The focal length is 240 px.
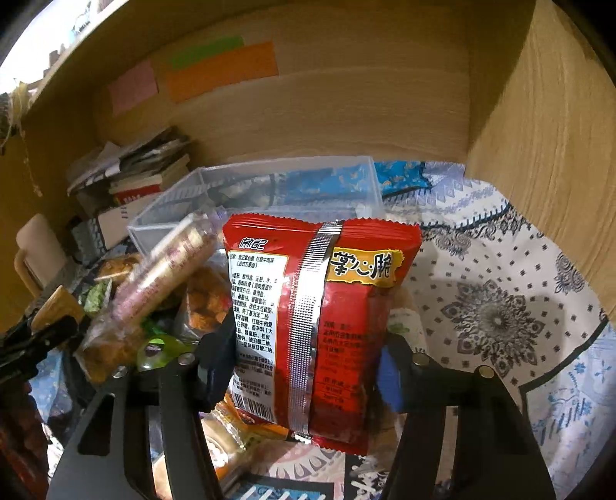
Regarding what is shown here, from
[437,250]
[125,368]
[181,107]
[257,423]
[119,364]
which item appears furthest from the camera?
[181,107]

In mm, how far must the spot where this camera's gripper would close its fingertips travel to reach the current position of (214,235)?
77

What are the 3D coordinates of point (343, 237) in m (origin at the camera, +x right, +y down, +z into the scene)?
(0.016, -0.007, 0.090)

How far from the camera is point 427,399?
55 mm

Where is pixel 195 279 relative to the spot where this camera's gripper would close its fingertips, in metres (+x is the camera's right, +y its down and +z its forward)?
(-0.079, -0.019, 0.032)

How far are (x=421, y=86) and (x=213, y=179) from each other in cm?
35.8

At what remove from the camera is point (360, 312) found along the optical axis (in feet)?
0.254

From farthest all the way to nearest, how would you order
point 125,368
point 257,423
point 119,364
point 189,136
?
point 189,136, point 119,364, point 257,423, point 125,368

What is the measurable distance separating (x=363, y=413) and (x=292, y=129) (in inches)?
15.14

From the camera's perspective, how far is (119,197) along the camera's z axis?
0.353 metres

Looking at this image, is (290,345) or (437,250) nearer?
(290,345)

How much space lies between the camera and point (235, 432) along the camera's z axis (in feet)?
0.300

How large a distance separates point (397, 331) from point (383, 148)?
0.323 metres

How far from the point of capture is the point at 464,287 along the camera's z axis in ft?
0.594

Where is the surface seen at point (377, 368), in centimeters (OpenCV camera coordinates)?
(3.0, 4.6, 8.5)

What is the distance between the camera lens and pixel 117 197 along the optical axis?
354 millimetres

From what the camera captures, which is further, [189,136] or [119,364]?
[189,136]

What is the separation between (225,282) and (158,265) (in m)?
0.054

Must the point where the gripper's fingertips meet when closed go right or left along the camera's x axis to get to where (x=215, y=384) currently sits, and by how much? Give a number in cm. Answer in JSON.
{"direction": "left", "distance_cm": 3.1}

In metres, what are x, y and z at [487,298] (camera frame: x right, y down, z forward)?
(0.167, 0.039, 0.165)

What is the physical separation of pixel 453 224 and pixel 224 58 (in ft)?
1.397

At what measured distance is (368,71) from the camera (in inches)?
10.55

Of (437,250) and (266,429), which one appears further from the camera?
(437,250)

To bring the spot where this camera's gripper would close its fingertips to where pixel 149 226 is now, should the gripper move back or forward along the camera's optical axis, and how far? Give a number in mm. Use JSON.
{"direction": "forward", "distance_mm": 68}

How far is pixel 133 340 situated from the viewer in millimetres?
143

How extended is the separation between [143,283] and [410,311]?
17.9 cm

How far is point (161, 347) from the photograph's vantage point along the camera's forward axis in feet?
0.417
